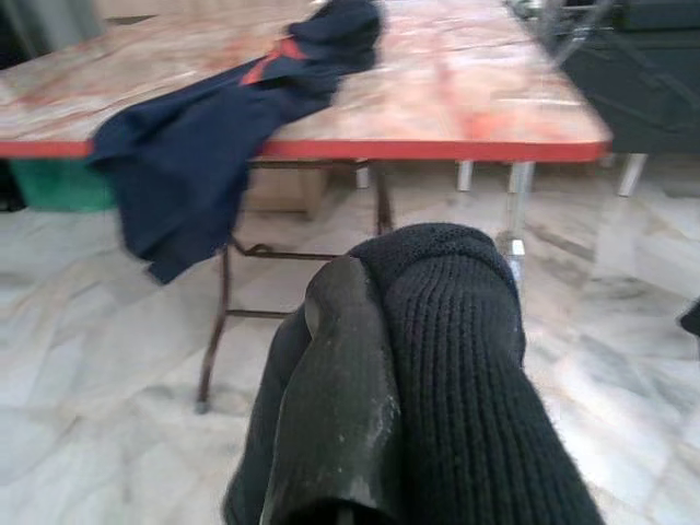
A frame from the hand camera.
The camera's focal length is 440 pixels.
1. Depth comparison between pixel (x=637, y=272) and pixel (x=335, y=41): which is farther?
a. pixel (x=335, y=41)
b. pixel (x=637, y=272)
b
2. Depth comparison between pixel (x=578, y=266) and pixel (x=79, y=401): which is farther?
a. pixel (x=578, y=266)
b. pixel (x=79, y=401)
a
3. Depth comparison between pixel (x=193, y=393) and pixel (x=108, y=488): which is farther?
a. pixel (x=108, y=488)
b. pixel (x=193, y=393)
b
